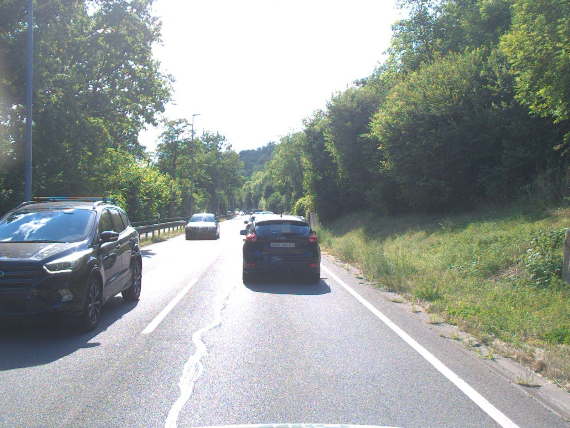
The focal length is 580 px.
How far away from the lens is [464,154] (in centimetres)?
1992

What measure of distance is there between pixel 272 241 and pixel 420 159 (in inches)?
491

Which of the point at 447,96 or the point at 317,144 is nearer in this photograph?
the point at 447,96

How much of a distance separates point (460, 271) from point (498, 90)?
8.14 m

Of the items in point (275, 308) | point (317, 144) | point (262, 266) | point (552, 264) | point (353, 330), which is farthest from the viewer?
point (317, 144)

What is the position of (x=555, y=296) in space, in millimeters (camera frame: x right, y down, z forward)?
(4120, 1194, 8855)

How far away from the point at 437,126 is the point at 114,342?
16.6m

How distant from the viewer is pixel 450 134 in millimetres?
20028

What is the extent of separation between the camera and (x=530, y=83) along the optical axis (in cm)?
1407

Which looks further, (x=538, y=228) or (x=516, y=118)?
(x=516, y=118)

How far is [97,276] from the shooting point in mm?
8910

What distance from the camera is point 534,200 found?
1537cm

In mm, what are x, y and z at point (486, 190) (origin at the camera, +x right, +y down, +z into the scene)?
(7175, -787, 20659)

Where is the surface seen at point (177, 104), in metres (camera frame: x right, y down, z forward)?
(-8.30, -8.07, 44.26)

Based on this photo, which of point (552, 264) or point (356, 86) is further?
point (356, 86)

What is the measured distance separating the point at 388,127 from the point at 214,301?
16.0m

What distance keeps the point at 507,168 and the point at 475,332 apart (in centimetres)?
1168

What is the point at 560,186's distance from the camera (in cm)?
1559

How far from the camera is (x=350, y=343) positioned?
6.89 m

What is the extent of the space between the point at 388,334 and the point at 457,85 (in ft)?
50.0

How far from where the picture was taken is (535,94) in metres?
14.9

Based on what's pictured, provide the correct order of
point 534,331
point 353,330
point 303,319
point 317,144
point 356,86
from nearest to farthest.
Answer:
point 534,331
point 353,330
point 303,319
point 356,86
point 317,144

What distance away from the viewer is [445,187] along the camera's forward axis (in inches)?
840
